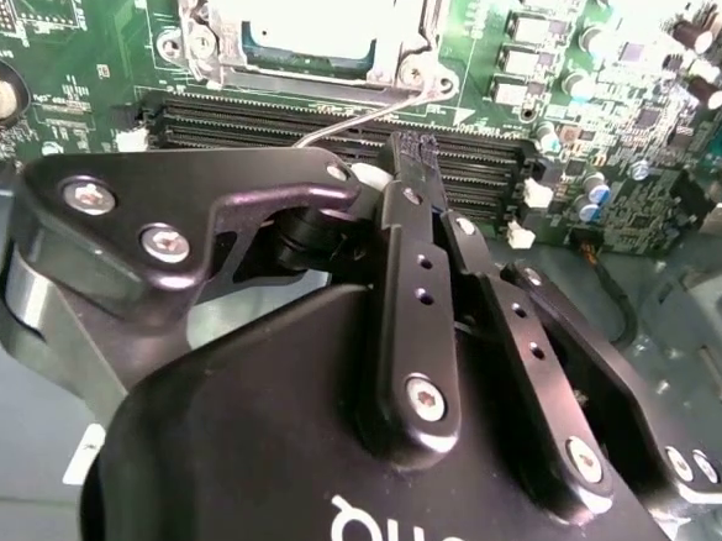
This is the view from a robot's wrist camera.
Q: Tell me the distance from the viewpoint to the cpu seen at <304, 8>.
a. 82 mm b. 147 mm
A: b.
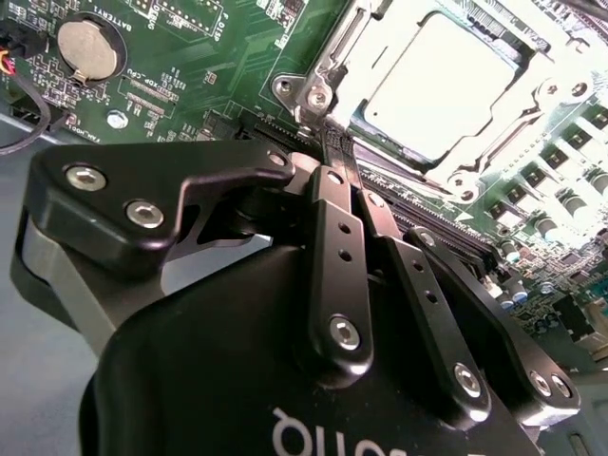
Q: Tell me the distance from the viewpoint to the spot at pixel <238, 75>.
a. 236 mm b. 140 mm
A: b.
